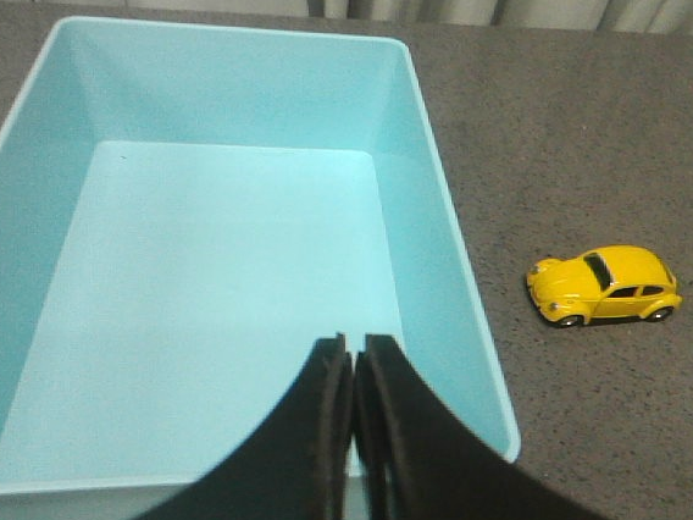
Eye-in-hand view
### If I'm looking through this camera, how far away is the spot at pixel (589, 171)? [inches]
It's about 20.3 in away.

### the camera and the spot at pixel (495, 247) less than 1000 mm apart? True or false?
true

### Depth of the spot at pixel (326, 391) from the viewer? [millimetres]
Around 97 mm.

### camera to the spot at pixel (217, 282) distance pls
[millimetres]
385 mm or so.

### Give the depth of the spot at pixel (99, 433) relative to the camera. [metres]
I'd say 0.314 m.

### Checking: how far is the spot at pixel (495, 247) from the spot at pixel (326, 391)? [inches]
About 14.4 in, straight-line.

